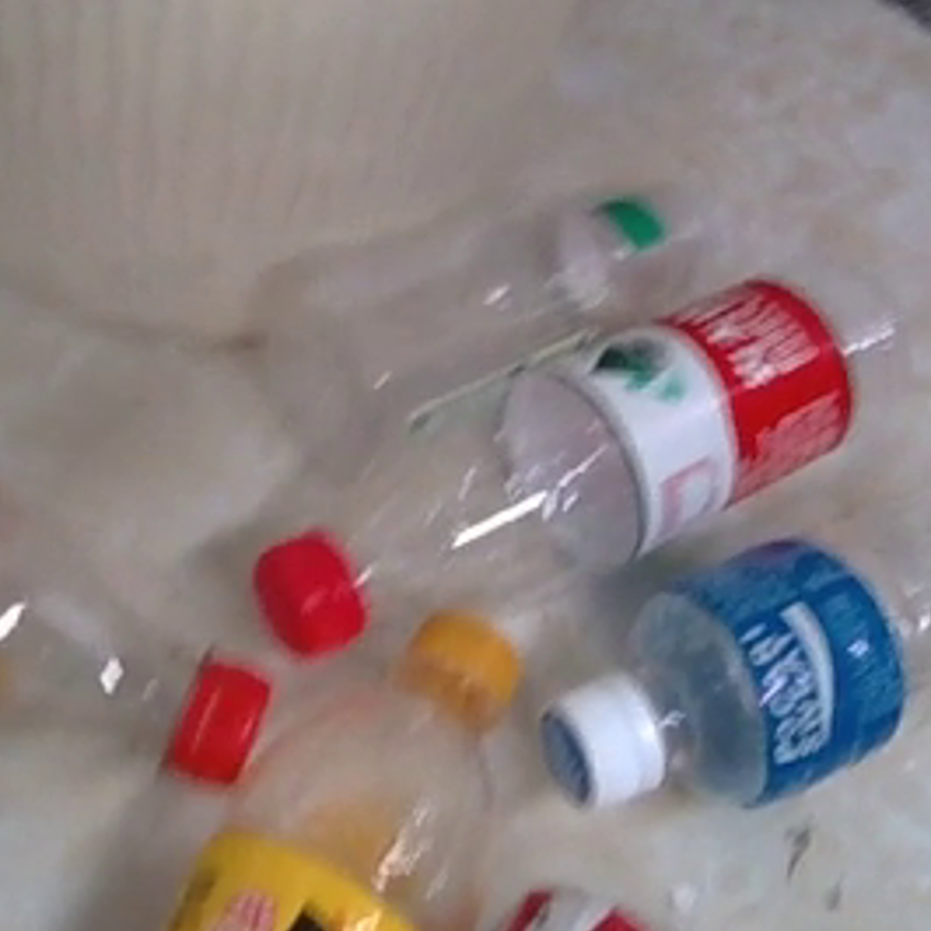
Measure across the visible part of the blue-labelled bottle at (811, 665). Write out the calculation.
Real size ≈ 5.8 cm
Opposite edges: (755, 551), (858, 758)
Size in the image = sqrt((858 - 755)^2 + (758 - 551)^2) = 231 px
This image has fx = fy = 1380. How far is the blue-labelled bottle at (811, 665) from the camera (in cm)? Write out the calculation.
Depth = focal length * real size / size in the image = 1380 * 5.8 / 231 = 34.6 cm
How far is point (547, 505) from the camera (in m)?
0.391
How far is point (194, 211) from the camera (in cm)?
39.3
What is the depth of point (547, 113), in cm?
56.2
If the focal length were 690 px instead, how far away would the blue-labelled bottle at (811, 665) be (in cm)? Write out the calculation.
Depth = focal length * real size / size in the image = 690 * 5.8 / 231 = 17.3 cm
